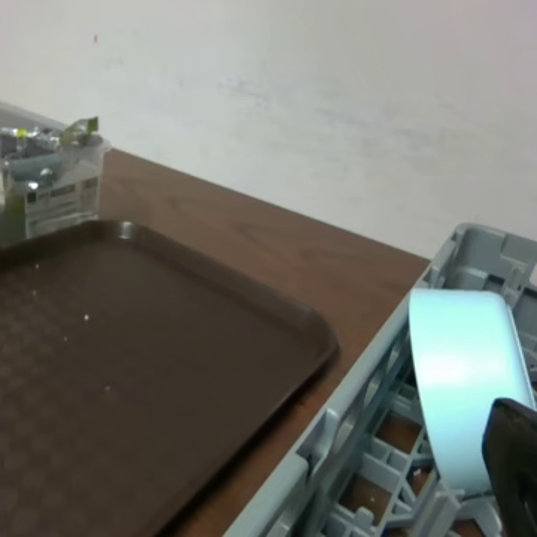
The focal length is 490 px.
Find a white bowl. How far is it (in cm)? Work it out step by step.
Position in the image: (467, 349)
Opposite edges: (419, 396), (526, 378)
Size in pixels = √((526 - 419)² + (396 - 378)²) = 109 px
True size ≈ 4.9 cm
Distance = focal length · true size / size in pixels = 490 · 4.9 / 109 = 22.0 cm
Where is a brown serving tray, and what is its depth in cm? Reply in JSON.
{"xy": [129, 357], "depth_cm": 36.7}
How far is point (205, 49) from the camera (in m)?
0.671
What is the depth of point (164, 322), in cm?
41.2
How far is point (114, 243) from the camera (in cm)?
51.7
